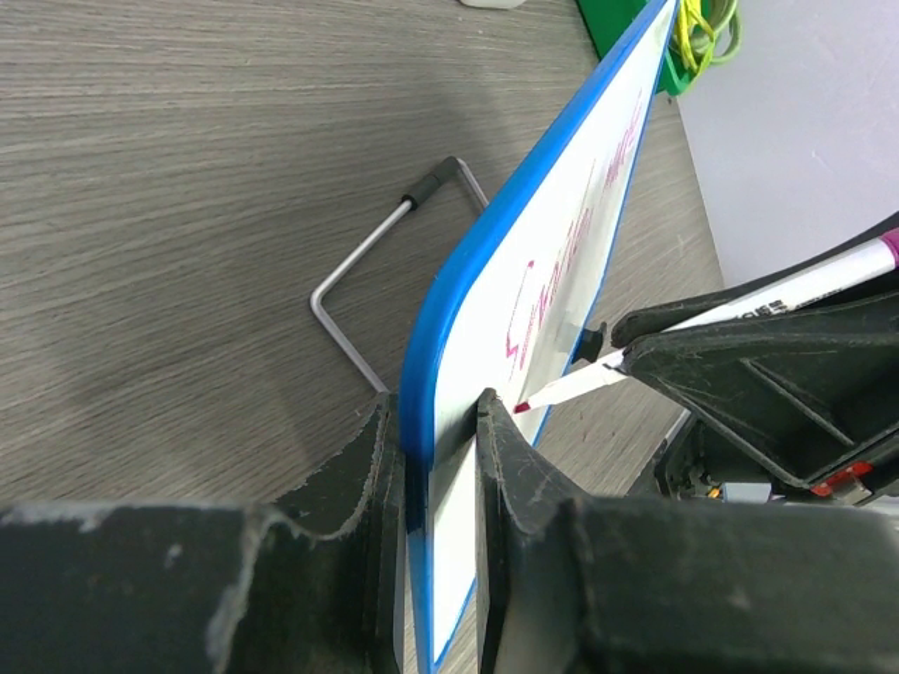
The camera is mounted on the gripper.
Along the approach vector, what's the offset from the TCP to the small blue-rimmed whiteboard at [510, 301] in centimetres? 1.5
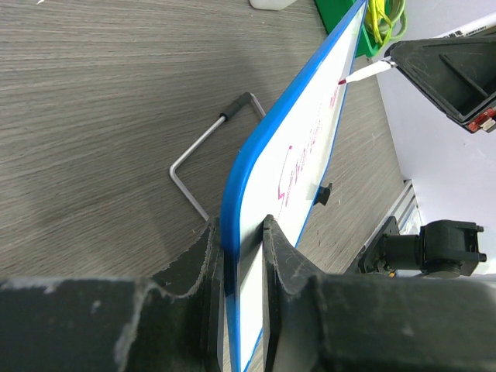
Along the approach vector, what's the offset from the TCP to the small blue-rimmed whiteboard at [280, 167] in centimetres? 1.8
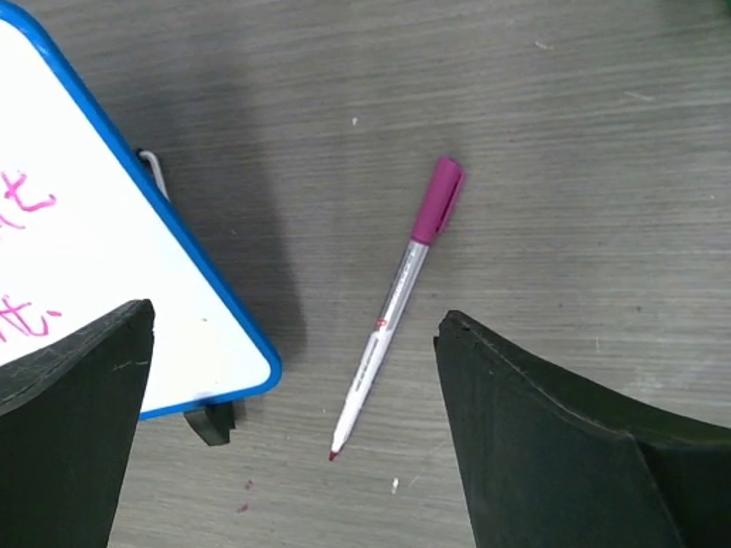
Along the approach vector, what's the offset from the TCP to the marker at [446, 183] in centimetres? 11.9
